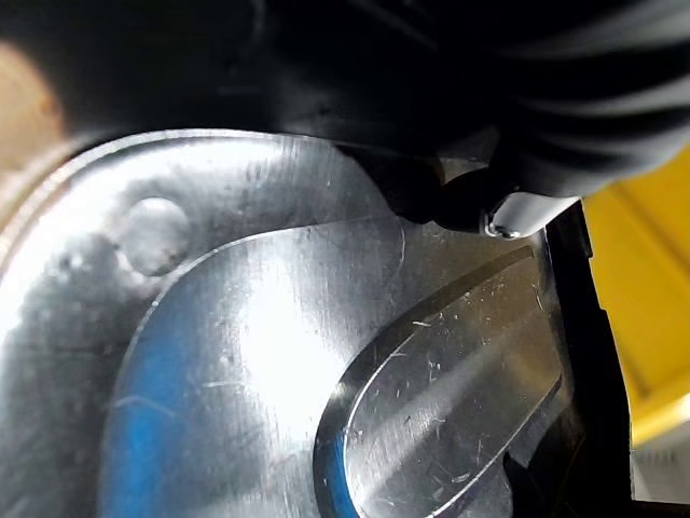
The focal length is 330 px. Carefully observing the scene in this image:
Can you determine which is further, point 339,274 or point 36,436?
point 339,274

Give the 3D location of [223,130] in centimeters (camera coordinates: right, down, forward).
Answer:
(-3.0, -3.1, 7.4)

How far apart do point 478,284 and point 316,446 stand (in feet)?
0.28

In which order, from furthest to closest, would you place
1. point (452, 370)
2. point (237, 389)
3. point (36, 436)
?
point (452, 370)
point (237, 389)
point (36, 436)

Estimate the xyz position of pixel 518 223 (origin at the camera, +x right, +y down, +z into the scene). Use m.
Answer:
(0.050, -0.013, 0.098)

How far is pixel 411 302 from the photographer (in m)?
0.11

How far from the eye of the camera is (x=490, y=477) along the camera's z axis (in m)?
0.12

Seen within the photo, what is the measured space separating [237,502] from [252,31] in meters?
0.10

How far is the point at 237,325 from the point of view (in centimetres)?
7.5

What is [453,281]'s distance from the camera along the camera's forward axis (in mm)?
121

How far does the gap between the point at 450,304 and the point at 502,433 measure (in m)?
0.06

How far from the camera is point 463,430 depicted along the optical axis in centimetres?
11.7

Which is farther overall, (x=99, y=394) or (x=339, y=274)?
(x=339, y=274)

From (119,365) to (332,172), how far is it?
6.8cm

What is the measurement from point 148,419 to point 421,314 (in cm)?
7.9

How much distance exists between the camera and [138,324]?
0.07 m

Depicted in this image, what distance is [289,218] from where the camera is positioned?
0.273 ft

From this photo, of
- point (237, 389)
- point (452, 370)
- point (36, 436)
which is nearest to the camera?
point (36, 436)

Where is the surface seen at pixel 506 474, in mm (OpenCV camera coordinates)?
(64, 87, 135)

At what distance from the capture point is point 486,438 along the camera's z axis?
126 millimetres

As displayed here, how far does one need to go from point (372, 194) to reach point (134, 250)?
63 mm

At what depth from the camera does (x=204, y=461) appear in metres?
0.07

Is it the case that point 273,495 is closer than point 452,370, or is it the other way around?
point 273,495
